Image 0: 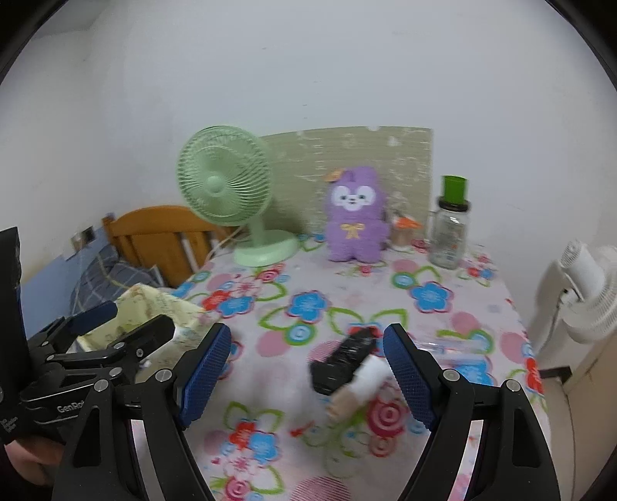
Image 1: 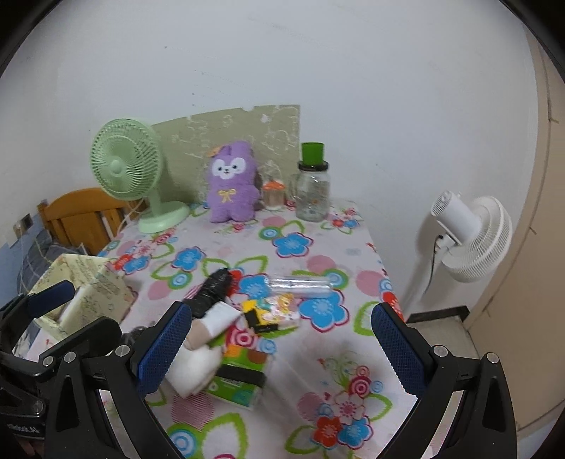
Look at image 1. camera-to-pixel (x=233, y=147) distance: 0.55 m
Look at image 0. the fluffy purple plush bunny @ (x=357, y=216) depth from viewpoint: 0.48 m
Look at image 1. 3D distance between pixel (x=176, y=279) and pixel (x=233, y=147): 0.38 m
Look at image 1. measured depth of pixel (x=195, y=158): 0.60 m
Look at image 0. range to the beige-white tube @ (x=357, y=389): 0.23 m
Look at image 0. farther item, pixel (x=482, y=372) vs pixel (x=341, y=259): pixel (x=341, y=259)
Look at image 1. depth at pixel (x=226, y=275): 0.34 m
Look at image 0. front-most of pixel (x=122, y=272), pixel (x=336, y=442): pixel (x=336, y=442)
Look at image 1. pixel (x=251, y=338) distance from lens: 0.27 m
